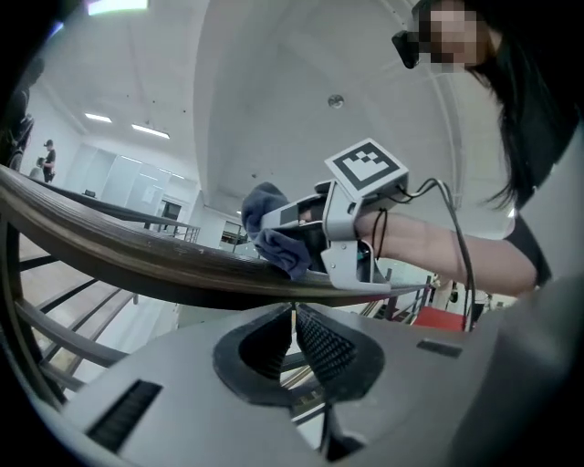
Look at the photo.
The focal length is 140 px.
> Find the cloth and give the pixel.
<274, 233>
